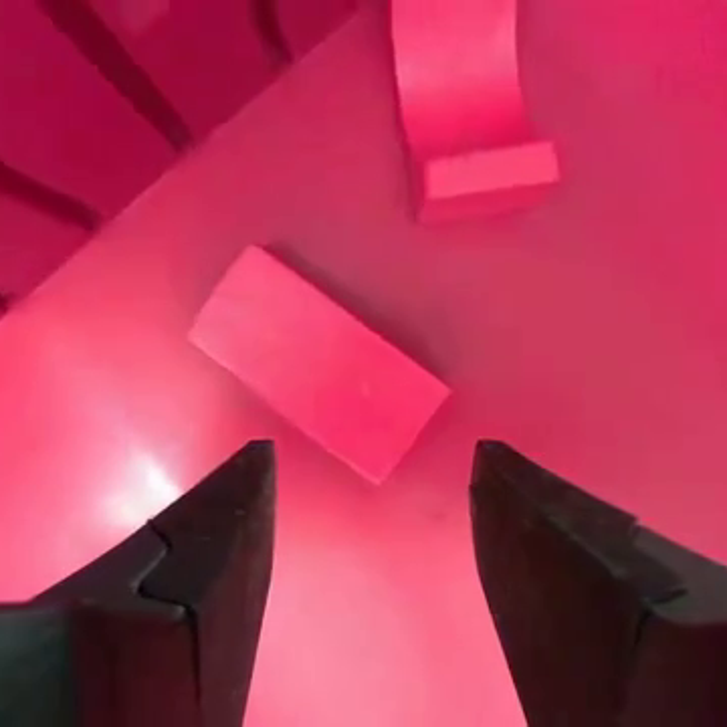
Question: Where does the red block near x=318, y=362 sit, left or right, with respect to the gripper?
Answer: left

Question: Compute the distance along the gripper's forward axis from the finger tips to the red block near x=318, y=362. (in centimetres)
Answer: 5.4cm

